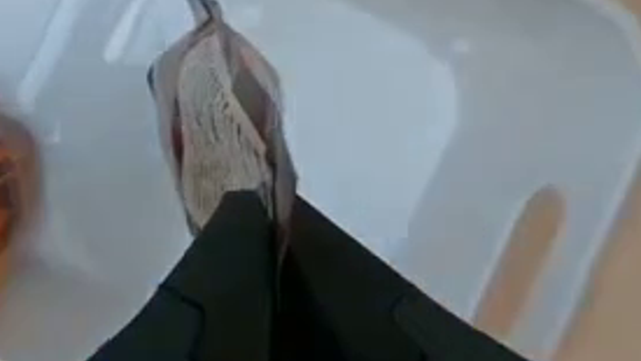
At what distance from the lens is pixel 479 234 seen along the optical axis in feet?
0.868

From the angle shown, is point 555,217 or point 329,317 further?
point 555,217

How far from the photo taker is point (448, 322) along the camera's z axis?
0.233ft

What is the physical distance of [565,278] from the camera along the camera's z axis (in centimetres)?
26.3

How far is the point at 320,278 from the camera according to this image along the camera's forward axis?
0.259 feet

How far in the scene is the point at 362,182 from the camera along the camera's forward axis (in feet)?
0.821

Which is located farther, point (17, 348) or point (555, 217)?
point (555, 217)

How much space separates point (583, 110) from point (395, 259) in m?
0.081

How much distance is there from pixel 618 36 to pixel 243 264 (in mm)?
134

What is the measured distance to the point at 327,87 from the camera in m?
0.243

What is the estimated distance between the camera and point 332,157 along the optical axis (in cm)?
24.6

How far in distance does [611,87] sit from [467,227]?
83 mm

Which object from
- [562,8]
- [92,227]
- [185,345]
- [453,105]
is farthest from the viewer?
[453,105]

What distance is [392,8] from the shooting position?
244mm

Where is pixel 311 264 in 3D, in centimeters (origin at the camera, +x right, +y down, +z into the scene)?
(-0.1, 0.9, 8.2)

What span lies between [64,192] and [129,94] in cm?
3.6

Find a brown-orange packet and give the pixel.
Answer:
[220, 122]

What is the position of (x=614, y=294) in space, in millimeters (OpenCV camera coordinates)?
(98, 38, 282)
